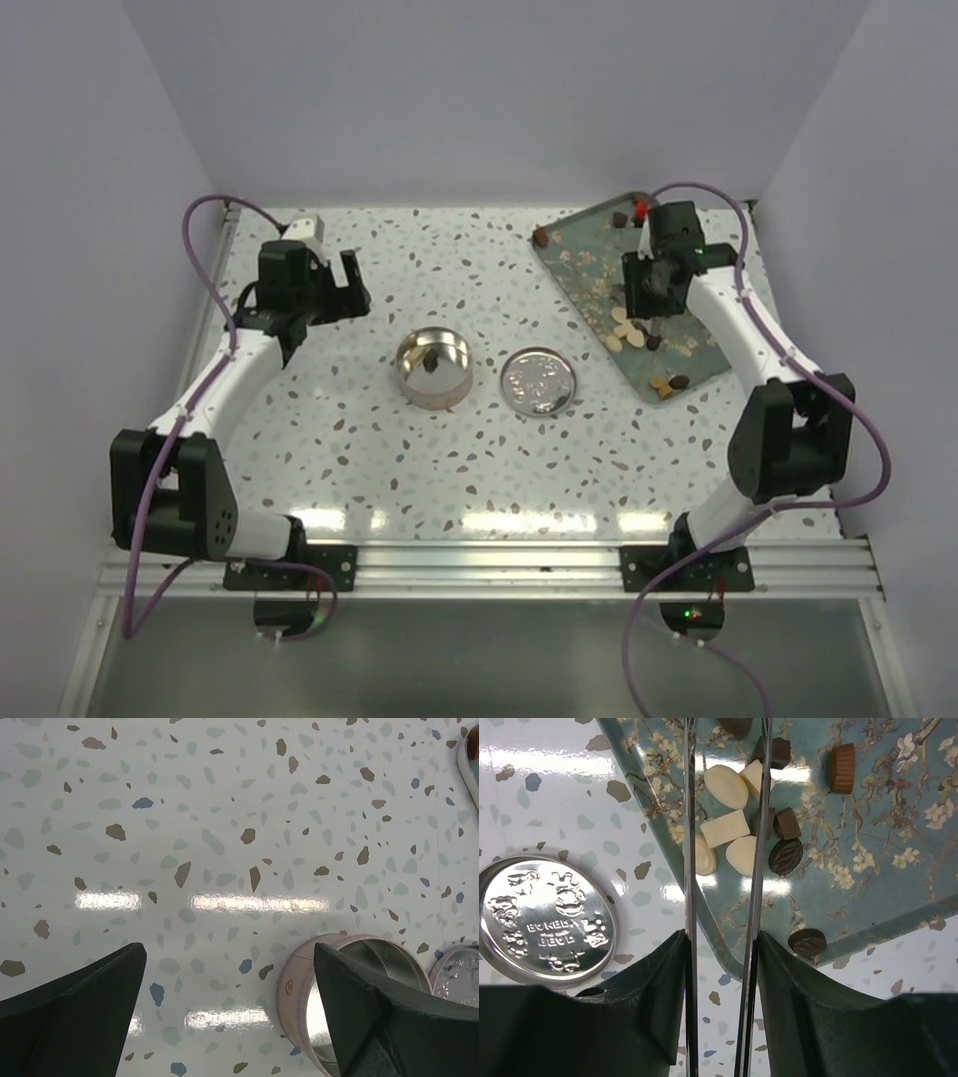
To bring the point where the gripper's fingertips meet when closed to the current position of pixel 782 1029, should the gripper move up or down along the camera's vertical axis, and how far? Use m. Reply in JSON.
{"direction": "down", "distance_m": 0.018}

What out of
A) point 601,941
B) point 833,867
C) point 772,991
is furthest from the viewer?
point 601,941

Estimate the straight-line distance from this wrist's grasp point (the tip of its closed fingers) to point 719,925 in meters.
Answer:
0.14

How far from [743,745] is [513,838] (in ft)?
0.70

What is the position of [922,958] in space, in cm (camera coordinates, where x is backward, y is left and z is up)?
(-31.1, -21.2, -6.0)

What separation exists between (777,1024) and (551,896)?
261 mm

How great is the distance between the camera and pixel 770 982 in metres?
0.10

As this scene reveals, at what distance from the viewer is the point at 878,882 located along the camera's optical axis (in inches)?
10.86

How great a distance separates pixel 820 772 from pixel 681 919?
0.18m

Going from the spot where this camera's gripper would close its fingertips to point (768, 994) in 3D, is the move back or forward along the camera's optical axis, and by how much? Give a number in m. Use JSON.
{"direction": "back", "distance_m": 0.043}

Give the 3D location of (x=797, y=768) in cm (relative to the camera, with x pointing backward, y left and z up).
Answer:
(-23.9, -6.0, 10.9)

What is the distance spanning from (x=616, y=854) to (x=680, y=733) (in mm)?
115

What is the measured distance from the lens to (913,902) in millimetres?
284

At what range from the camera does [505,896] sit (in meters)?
0.27

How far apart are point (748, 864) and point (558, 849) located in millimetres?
172

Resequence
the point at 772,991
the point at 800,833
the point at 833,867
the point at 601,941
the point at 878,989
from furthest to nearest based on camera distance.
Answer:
the point at 878,989, the point at 601,941, the point at 833,867, the point at 800,833, the point at 772,991

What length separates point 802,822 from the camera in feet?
0.83

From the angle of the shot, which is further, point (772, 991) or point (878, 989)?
point (878, 989)

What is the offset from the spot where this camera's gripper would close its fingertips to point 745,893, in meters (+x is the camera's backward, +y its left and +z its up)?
(-0.127, -0.021, 0.026)

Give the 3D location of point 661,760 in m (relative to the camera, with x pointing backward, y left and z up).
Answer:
(-0.236, 0.051, 0.114)

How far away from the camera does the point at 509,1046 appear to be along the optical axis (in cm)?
3.1

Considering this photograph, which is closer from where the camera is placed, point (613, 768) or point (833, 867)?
point (613, 768)

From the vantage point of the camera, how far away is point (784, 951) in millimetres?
114

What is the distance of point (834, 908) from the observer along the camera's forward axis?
28.3cm

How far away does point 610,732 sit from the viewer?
22.4 centimetres

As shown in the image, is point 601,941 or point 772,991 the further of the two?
point 601,941

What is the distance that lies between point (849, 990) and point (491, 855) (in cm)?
31.3
